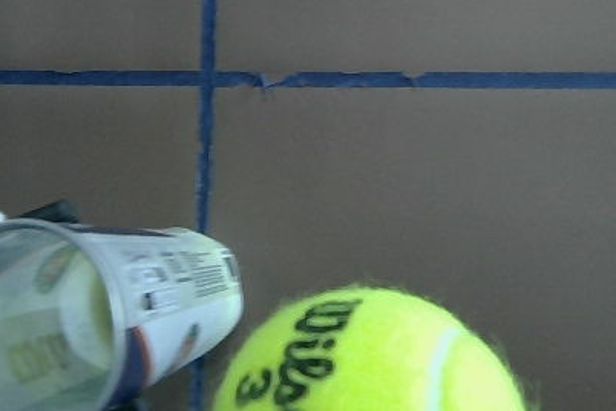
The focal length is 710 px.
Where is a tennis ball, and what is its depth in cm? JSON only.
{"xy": [360, 379], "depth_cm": 12.7}
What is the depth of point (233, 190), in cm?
44.7
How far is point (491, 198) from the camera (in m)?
0.424
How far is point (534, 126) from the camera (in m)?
0.424
